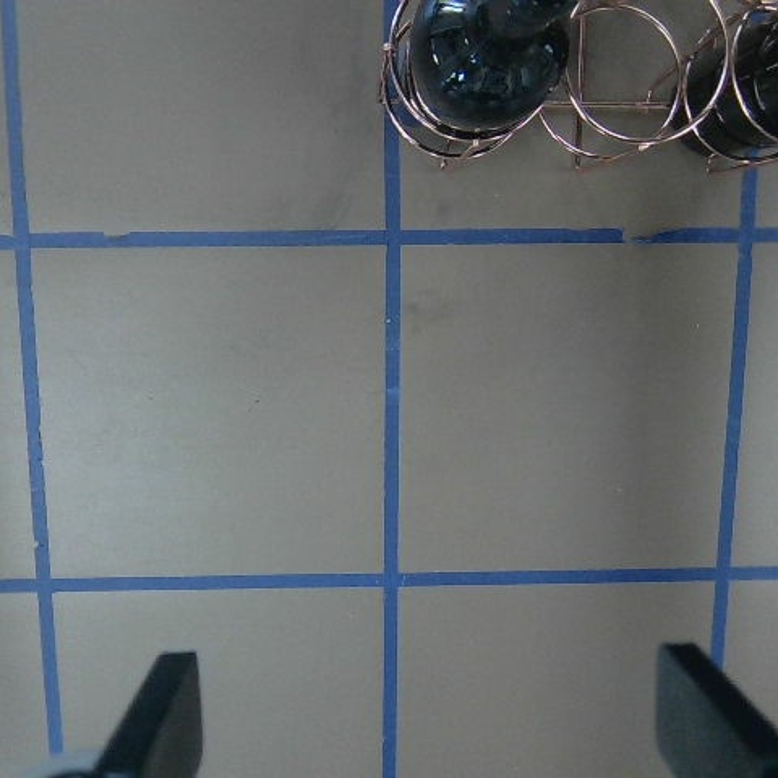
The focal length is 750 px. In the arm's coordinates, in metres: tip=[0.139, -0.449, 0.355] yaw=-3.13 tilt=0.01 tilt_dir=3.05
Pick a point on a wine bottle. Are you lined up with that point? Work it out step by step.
Wine bottle: pixel (487, 57)
Going straight down, the gripper lands at: (379, 424)
Error right in the picture: about 0.042 m
Error up in the picture: about 0.180 m
Picture right, in the arm's axes = (cos(yaw), sin(yaw)) = (cos(-3.13), sin(-3.13)) = (-1.000, -0.012)
Picture up, in the arm's axes = (-sin(yaw), cos(yaw)) = (0.012, -1.000)
Move = error right * picture right + error up * picture up = 0.042 * (-1.000, -0.012) + 0.180 * (0.012, -1.000) = (-0.040, -0.181) m
Goal = tip + move = (0.139, -0.449) + (-0.040, -0.181) = (0.099, -0.630) m
Distance to move = sqrt((-0.040)^2 + (-0.181)^2) = 0.185 m
Lined up (within 0.02 m)? 0.185 >= 0.02, so no
